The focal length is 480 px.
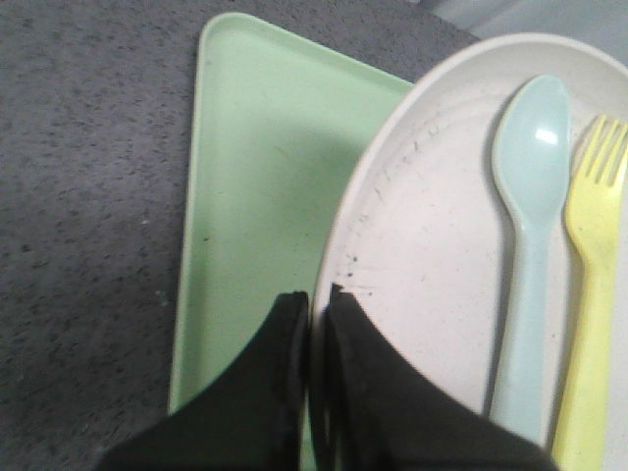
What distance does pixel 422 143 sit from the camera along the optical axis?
0.509 ft

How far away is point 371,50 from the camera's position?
407 millimetres

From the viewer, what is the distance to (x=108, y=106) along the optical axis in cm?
25.4

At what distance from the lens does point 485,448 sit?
0.187 feet

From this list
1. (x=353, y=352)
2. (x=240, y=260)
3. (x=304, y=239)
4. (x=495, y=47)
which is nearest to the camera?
(x=353, y=352)

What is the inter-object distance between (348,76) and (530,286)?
242 mm

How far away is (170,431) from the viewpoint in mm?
60

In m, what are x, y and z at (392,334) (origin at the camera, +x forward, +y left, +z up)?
(0.147, -0.024, -0.037)

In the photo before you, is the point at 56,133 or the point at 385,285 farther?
the point at 56,133

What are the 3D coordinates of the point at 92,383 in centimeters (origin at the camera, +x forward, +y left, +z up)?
(20.7, 9.5, -7.2)

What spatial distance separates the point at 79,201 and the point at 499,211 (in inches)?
7.35

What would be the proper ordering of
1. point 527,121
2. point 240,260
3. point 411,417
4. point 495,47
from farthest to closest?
point 240,260, point 527,121, point 495,47, point 411,417

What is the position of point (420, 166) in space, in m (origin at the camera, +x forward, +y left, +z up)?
(0.156, -0.034, 0.015)

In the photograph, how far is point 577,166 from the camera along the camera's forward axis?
189 mm

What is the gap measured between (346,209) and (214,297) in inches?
5.91

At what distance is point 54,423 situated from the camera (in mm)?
194

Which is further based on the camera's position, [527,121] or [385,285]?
[527,121]

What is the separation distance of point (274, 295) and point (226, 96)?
0.126 m

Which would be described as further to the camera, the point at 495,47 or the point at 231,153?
the point at 231,153

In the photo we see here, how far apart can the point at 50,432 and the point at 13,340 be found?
0.039 metres

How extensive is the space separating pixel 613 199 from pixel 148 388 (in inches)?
8.35

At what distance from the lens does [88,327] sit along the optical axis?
21.4 cm

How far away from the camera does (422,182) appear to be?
15.6cm
